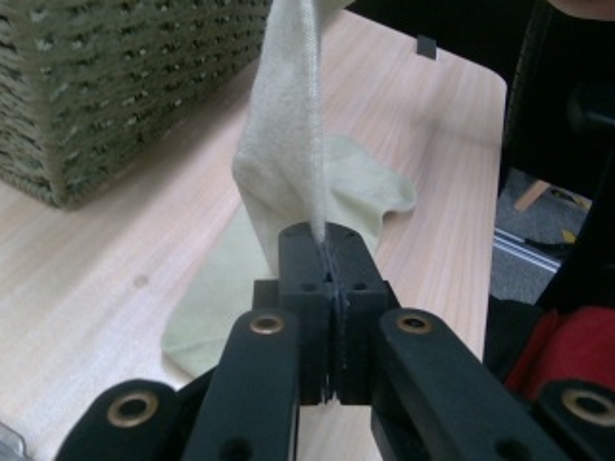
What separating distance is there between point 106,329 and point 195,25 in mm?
165

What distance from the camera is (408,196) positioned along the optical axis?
0.251 meters

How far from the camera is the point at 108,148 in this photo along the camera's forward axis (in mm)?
194

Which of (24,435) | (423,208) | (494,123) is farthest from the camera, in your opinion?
(494,123)

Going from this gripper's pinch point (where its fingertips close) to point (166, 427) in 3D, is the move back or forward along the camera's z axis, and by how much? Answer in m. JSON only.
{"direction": "back", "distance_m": 0.063}

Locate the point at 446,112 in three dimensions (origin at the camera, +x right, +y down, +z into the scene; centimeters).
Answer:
(11.3, -9.7, 34.9)

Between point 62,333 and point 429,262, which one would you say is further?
point 429,262

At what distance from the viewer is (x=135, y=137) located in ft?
0.697

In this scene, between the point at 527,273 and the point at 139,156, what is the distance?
1223 mm

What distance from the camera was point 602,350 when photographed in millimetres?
274

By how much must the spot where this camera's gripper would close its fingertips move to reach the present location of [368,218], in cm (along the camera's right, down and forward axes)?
(3.2, -1.4, 12.0)

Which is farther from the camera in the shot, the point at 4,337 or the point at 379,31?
the point at 379,31

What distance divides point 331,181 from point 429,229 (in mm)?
63

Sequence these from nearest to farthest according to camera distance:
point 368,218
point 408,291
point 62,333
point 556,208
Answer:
point 62,333, point 408,291, point 368,218, point 556,208

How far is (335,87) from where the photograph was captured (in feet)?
1.073

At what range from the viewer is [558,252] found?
1276 millimetres

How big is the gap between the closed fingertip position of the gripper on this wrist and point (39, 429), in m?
0.106

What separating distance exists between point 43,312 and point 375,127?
238 millimetres

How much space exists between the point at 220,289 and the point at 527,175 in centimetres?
155.6

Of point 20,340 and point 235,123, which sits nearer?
point 20,340

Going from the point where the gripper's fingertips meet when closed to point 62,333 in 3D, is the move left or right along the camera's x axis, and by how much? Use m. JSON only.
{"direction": "left", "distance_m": 0.094}

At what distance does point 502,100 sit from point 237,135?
0.873ft

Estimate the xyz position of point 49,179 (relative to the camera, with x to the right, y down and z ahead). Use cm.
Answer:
(-11.0, -2.2, 16.9)

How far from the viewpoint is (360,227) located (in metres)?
0.231

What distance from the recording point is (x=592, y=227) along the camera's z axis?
15.43 inches

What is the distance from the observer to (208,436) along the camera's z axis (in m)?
0.049

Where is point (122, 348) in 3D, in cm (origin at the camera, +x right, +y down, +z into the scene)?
(-7.0, 4.5, 15.3)
